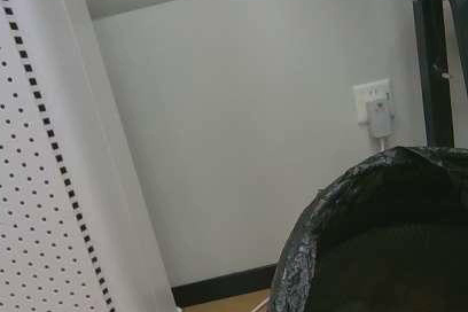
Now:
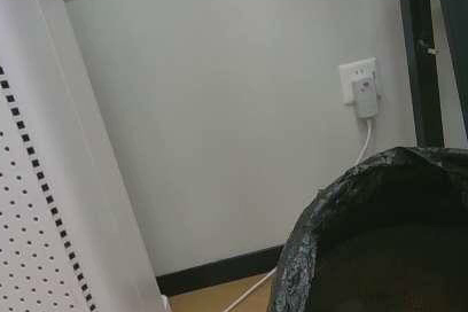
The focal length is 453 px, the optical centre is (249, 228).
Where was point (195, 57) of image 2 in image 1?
[215, 75]
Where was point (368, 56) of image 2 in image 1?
[382, 78]
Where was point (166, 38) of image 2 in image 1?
[188, 56]
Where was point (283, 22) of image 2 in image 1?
[301, 43]
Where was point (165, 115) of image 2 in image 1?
[184, 129]
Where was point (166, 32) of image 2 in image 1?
[188, 50]
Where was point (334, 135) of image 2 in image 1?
[347, 153]
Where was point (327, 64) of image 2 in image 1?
[342, 84]
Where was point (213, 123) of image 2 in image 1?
[230, 138]
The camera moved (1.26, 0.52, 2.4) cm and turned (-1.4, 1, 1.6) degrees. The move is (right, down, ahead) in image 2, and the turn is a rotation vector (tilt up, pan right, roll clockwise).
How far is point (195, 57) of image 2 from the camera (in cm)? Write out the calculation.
Match in image 1: (215, 75)
Lens distortion: small
Without the rotation = (215, 75) rotated by (1.4, -1, -1.6) degrees = (202, 63)
Shift in x = 202 - 195 = 7 px, too small to triangulate
Estimated depth ≈ 95.5 cm
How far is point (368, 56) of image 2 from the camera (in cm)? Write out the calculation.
Match in image 1: (382, 78)
Lens distortion: small
Without the rotation = (382, 78) rotated by (1.4, -1, -1.6) degrees = (370, 63)
Shift in y = 63 - 56 = 7 px, too small to triangulate
Estimated depth ≈ 98.3 cm
